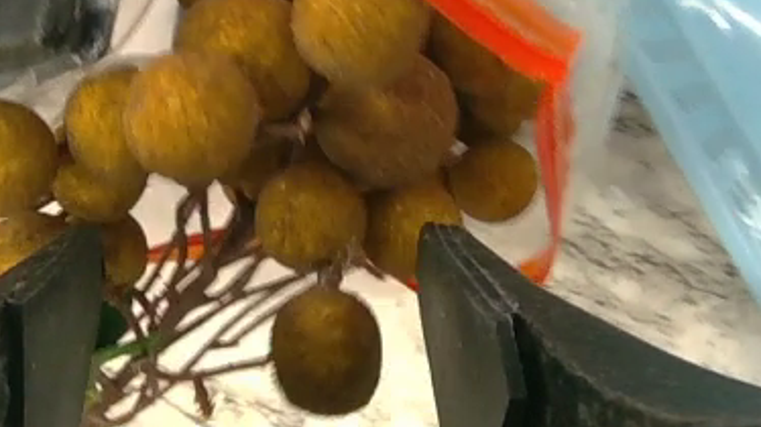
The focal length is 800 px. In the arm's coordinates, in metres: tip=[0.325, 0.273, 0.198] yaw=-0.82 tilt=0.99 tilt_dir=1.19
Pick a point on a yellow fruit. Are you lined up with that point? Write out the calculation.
Yellow fruit: at (326, 340)
Going straight down, the gripper lands at: (260, 238)
Gap right in the image ≈ 0.016 m
Gap up in the image ≈ -0.016 m
Image right, in the arm's axes = (cos(yaw), sin(yaw)) = (cos(-0.82), sin(-0.82)) = (0.682, -0.731)
Image up, in the arm's axes = (-sin(yaw), cos(yaw)) = (0.731, 0.682)
Move = gap right × image right + gap up × image up = 0.016 × (0.682, -0.731) + (-0.016) × (0.731, 0.682) = (-0.001, -0.023) m
Target = tip + move = (0.325, 0.273) + (-0.001, -0.023) = (0.324, 0.250) m
Distance to move = √((-0.001)² + (-0.023)²) = 0.023 m
Lined up (within 0.02 m)? 0.023 ≥ 0.02, so no
